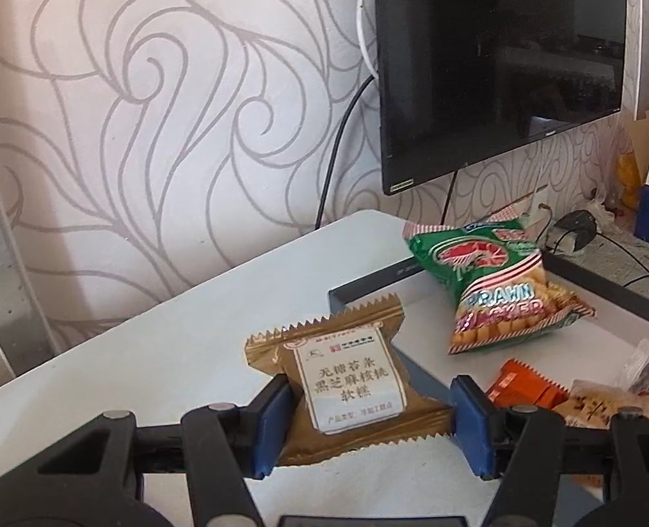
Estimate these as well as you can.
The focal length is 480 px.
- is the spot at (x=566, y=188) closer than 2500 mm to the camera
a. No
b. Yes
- b
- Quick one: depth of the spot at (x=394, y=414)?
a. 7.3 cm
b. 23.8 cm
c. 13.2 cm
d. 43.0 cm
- c
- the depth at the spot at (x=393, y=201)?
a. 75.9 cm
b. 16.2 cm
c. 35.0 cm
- a
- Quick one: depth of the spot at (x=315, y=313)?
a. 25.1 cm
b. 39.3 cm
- b
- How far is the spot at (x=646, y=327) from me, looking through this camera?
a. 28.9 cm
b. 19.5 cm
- a
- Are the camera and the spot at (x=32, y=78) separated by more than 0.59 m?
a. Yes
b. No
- b
